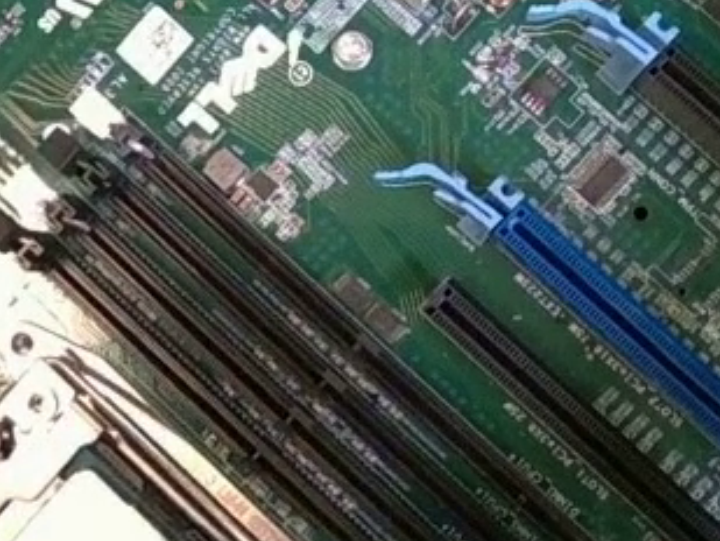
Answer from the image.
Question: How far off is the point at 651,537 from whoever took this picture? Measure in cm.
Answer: It's 18.5 centimetres away.

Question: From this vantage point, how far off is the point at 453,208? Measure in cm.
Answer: Approximately 18.8 centimetres.

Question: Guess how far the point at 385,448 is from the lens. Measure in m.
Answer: The camera is 0.183 metres from the point at 385,448.

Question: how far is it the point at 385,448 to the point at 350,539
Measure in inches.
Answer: They're about 0.8 inches apart.

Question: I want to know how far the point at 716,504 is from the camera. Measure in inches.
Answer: 7.3 inches from the camera.

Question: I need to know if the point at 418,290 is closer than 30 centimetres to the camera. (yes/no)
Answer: yes

